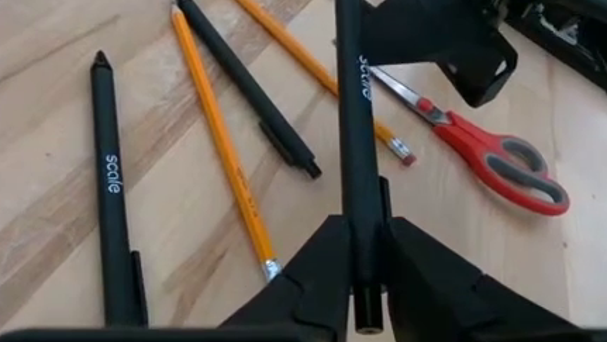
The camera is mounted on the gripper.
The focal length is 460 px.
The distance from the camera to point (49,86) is 8.0in.
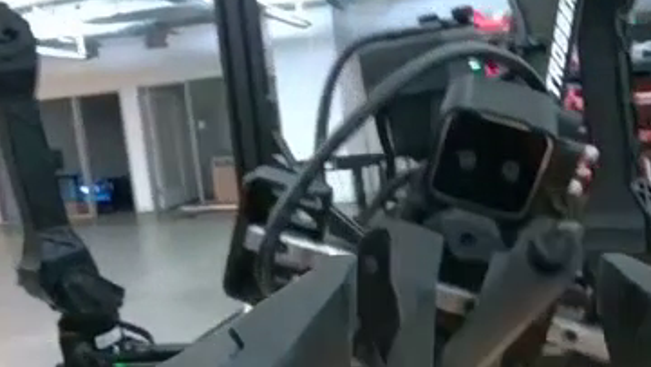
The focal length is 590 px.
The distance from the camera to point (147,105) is 205.7in.
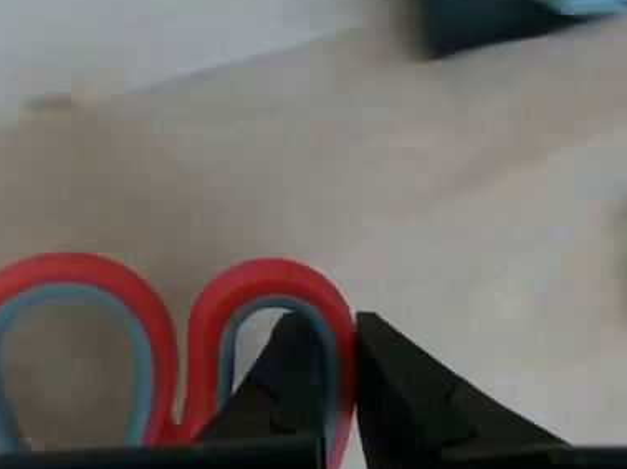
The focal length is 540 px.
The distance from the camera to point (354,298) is 5.4in.
